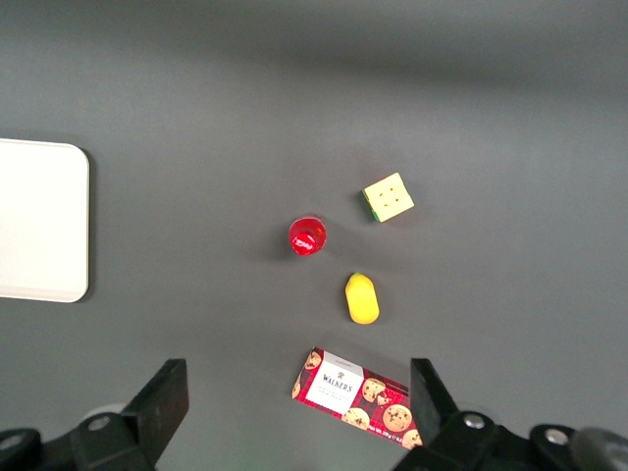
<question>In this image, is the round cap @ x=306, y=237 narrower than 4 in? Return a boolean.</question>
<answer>True</answer>
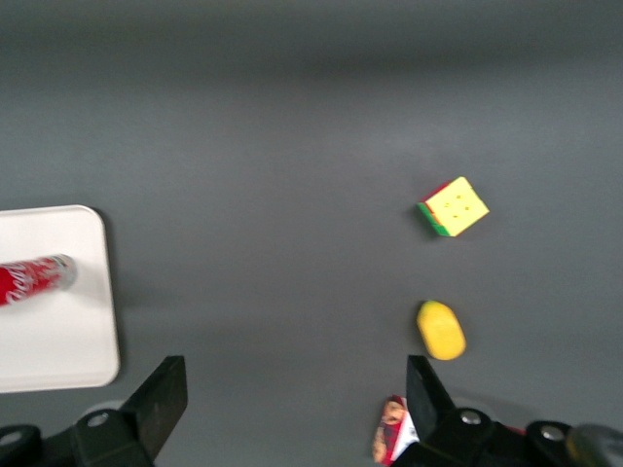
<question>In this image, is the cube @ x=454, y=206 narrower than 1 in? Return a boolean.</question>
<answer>False</answer>
